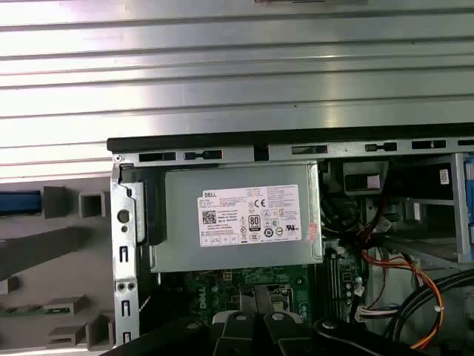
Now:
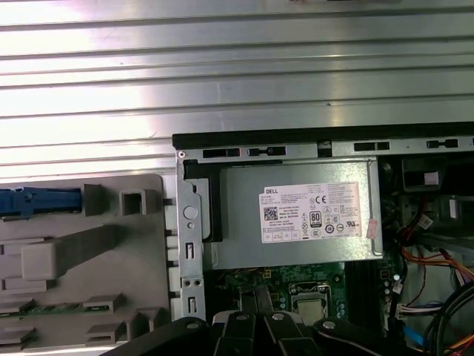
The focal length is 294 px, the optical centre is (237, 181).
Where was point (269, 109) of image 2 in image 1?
[234, 111]
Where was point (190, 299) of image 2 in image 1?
[124, 302]
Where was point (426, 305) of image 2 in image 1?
[385, 307]
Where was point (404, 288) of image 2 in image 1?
[367, 290]
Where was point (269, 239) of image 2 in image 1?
[208, 242]
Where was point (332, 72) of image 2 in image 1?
[297, 73]
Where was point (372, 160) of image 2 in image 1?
[312, 163]
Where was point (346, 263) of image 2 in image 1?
[308, 265]
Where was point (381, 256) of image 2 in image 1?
[320, 260]
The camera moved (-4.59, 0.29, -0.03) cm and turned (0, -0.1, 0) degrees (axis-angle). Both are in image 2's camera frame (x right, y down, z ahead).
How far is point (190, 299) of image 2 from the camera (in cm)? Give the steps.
Same point in image 1: (124, 302)
Lens distortion: small
Without the rotation = (124, 302) rotated by (0, 0.1, 0) degrees = (125, 302)
Parallax in x = 125 - 190 = -65 px
Pixels from centre = 125 - 237 = -112 px
Depth = (focal length · move right - pixels from centre · move ahead) / parallax = (294 · (-4.59) - (-112) · (-0.03)) / (-65) = (-1349.46 - 3.36) / (-65) = -1352.82 / (-65) = 20.8 cm
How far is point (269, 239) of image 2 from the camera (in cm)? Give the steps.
Same point in image 1: (208, 242)
Lens distortion: small
Without the rotation = (208, 242) rotated by (0, 0.1, 0) degrees = (209, 242)
Parallax in x = 209 - 269 = -60 px
Pixels from centre = 209 - 237 = -28 px
Depth = (focal length · move right - pixels from centre · move ahead) / parallax = (294 · (-4.59) - (-28) · (-0.03)) / (-60) = (-1349.46 - 0.84) / (-60) = -1350.3 / (-60) = 22.5 cm
